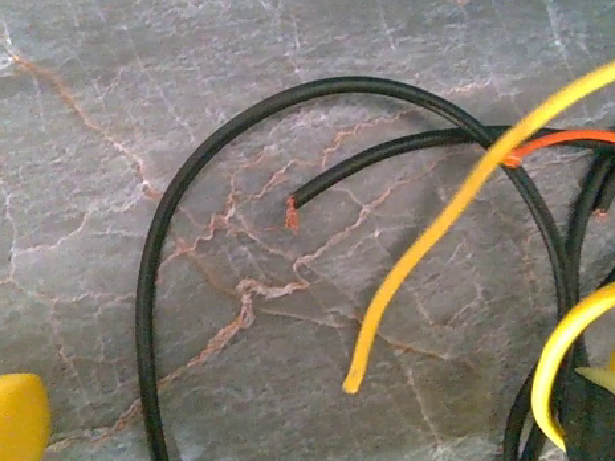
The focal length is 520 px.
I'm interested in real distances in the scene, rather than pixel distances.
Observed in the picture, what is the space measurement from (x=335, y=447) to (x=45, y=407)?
58 millimetres

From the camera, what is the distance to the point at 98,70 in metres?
0.101

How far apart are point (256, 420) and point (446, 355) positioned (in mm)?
42

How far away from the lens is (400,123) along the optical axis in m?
0.110

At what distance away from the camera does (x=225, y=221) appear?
0.105 m

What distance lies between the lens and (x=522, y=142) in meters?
0.112

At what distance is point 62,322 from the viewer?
10.2cm

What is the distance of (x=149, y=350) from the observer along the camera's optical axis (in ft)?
0.339

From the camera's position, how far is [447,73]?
111 mm

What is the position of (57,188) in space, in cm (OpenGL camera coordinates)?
(-4.9, 0.8, -10.1)

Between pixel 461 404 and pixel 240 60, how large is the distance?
0.086 metres

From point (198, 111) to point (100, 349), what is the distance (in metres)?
0.051

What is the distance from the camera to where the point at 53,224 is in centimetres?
10.1

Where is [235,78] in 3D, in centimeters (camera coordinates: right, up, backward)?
(-1.5, 3.1, -10.5)

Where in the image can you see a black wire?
(147,284)
